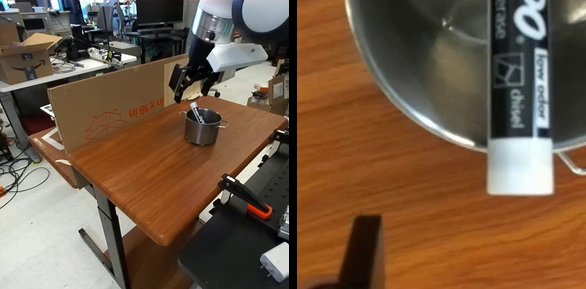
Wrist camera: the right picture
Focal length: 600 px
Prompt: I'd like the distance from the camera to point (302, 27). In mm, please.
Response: ~239 mm

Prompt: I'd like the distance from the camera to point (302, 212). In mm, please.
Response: ~297 mm

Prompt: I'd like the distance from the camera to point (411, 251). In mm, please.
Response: ~313 mm

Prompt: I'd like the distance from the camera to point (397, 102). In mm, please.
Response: ~173 mm

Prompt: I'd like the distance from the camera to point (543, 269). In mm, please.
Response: ~319 mm

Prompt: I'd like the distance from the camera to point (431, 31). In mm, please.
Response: ~214 mm

